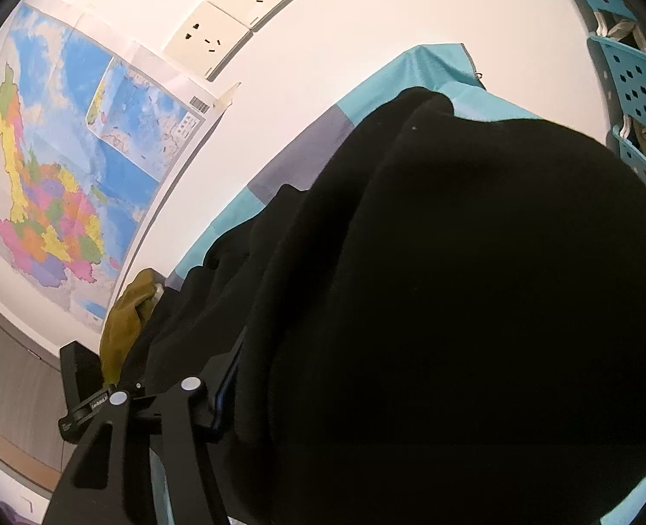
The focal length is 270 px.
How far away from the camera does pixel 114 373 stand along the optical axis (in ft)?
1.183

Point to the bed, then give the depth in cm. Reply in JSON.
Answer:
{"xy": [301, 153], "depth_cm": 30.1}

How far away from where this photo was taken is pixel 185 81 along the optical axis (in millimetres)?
236

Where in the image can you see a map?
(73, 168)

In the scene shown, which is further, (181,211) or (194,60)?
(181,211)

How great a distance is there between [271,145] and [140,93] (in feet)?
0.677

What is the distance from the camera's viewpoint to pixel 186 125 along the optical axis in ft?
0.904

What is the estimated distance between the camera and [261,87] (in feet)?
0.826

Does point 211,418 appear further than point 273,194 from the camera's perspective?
No

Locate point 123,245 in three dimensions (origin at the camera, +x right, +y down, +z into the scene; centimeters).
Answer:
(-38.3, -3.4, 40.5)

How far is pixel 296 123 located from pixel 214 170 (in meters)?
0.127

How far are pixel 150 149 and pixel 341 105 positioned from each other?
26.7 centimetres

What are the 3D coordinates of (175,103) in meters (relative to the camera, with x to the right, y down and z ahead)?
(-0.186, -0.202, 0.255)

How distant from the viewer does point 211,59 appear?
0.221m

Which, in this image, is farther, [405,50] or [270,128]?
[270,128]

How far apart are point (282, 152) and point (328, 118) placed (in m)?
0.070

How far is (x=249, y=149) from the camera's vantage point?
30.2 centimetres

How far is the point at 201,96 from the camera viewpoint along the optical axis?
0.829 ft

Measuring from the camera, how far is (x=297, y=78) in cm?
24.5
